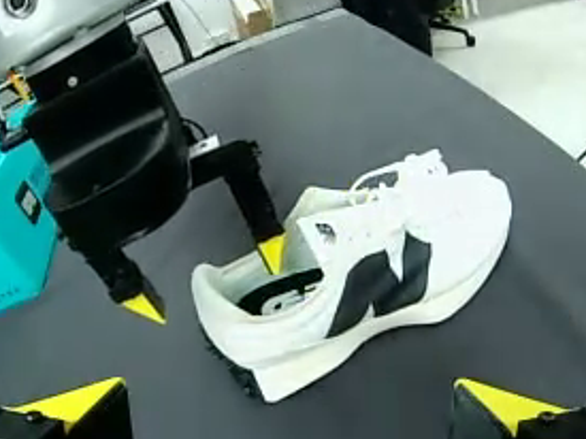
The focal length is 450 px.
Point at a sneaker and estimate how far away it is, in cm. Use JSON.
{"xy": [384, 258], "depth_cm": 32.8}
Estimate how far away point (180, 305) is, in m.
0.460
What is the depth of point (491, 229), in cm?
35.7
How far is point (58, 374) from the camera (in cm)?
43.1
